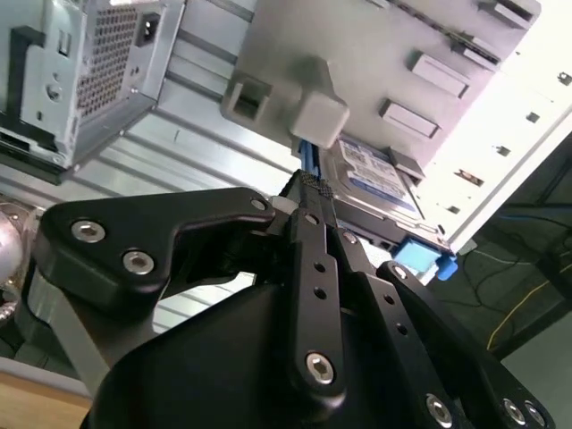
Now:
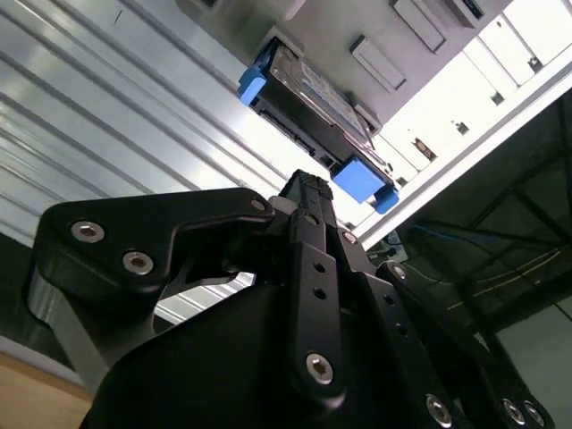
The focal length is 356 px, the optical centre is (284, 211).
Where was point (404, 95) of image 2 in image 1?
[439, 138]
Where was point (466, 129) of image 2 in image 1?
[508, 150]
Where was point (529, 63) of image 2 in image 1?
[559, 78]
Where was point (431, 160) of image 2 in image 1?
[479, 185]
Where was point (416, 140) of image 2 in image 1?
[461, 171]
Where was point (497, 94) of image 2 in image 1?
[531, 113]
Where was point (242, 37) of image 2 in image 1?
[282, 126]
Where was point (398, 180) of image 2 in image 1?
[450, 210]
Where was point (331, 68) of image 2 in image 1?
[365, 133]
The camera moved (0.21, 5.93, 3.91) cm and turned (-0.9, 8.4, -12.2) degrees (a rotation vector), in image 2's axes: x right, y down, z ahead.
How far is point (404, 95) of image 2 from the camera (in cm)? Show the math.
Same point in image 1: (439, 138)
Lens distortion: small
Without the rotation = (439, 138) rotated by (0.9, -8.4, 12.2) degrees = (393, 164)
Disparity in y = 164 - 95 = 69 px
Pixels from centre = 164 - 211 = -47 px
Depth = (focal length * move down - pixels from centre * move ahead) / disparity = (356 * 5.93 - (-47) * 3.91) / 69 = (2111.08 - (-183.77)) / 69 = 2294.85 / 69 = 33.3 cm
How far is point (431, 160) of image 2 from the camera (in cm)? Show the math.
Same point in image 1: (479, 185)
Lens distortion: small
Without the rotation = (479, 185) rotated by (0.9, -8.4, 12.2) degrees = (418, 215)
Disparity in y = 215 - 160 = 55 px
Pixels from centre = 215 - 211 = 4 px
Depth = (focal length * move down - pixels from centre * move ahead) / disparity = (356 * 5.93 - 4 * 3.91) / 55 = (2111.08 - 15.64) / 55 = 2095.44 / 55 = 38.1 cm
